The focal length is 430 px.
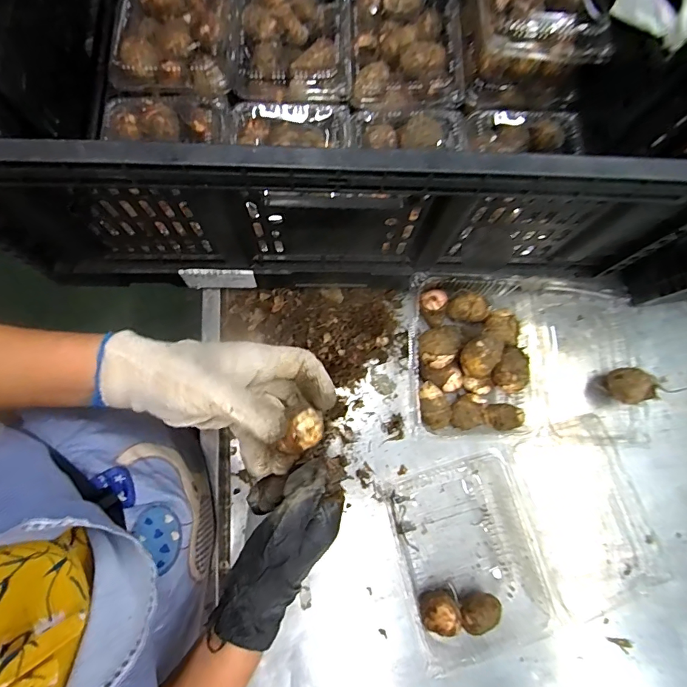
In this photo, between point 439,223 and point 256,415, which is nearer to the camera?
point 256,415

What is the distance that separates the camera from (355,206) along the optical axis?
33.6 centimetres

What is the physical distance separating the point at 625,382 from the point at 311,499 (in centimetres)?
35.5

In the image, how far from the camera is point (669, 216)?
1.128 feet

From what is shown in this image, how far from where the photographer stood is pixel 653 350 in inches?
19.38

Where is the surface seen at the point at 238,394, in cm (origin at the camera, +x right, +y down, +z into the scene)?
(-7.0, 3.4, 28.4)

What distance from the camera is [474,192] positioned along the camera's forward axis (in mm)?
299

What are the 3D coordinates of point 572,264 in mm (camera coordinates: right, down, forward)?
(240, -83, 450)

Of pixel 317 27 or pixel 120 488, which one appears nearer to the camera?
pixel 120 488

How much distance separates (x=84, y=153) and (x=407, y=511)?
0.420m

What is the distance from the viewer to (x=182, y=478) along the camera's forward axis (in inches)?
14.80

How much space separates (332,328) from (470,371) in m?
0.153

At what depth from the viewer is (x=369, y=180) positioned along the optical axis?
11.16 inches

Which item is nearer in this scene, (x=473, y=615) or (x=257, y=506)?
(x=257, y=506)

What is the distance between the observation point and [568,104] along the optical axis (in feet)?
1.596

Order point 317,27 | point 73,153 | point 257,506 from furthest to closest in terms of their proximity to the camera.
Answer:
point 317,27, point 257,506, point 73,153

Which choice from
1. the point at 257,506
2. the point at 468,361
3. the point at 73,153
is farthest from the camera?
the point at 468,361

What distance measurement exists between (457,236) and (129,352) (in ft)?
0.962

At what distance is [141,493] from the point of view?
1.094 feet

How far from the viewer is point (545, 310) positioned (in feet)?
1.654

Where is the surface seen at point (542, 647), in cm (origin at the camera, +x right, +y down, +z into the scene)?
(20.1, 30.8, 43.5)

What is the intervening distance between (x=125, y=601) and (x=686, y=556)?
0.534m

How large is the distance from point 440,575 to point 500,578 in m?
0.065
